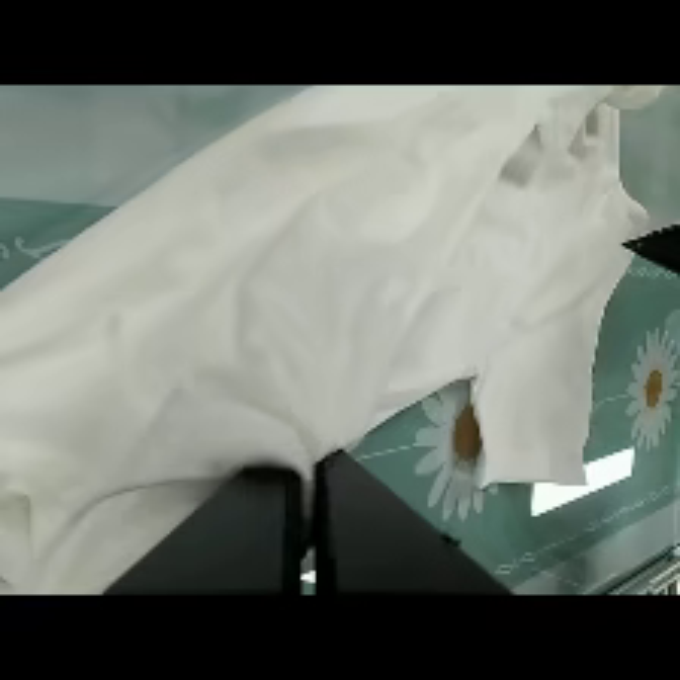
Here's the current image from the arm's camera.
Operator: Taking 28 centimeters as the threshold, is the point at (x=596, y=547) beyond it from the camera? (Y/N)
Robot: Y
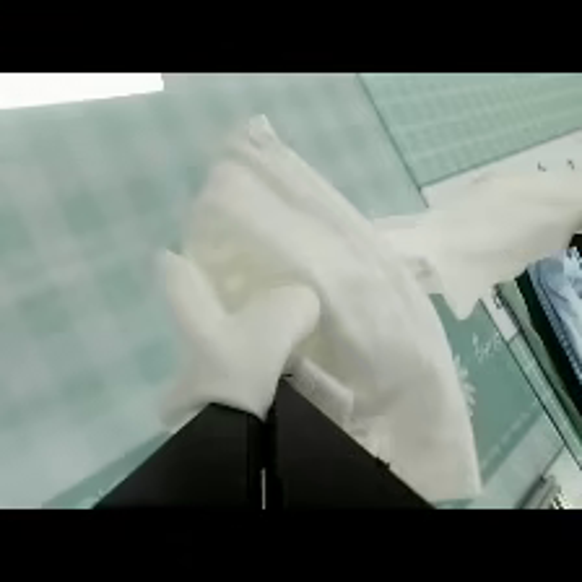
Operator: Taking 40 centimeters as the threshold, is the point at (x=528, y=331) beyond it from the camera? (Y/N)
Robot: Y
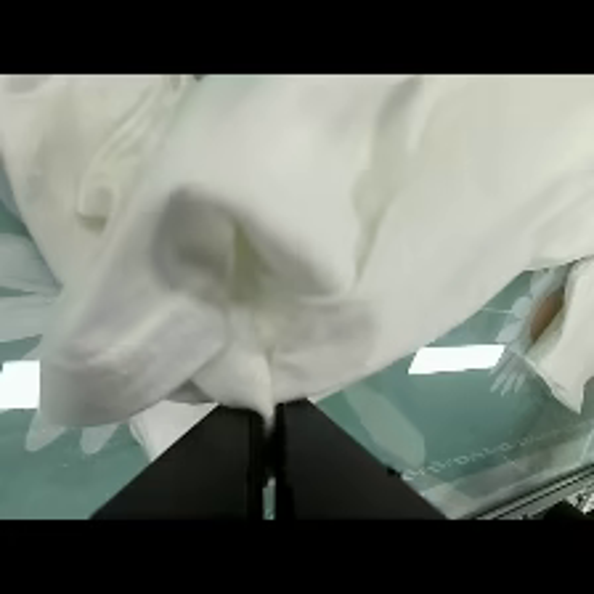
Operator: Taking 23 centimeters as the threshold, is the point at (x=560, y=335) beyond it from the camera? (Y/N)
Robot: Y
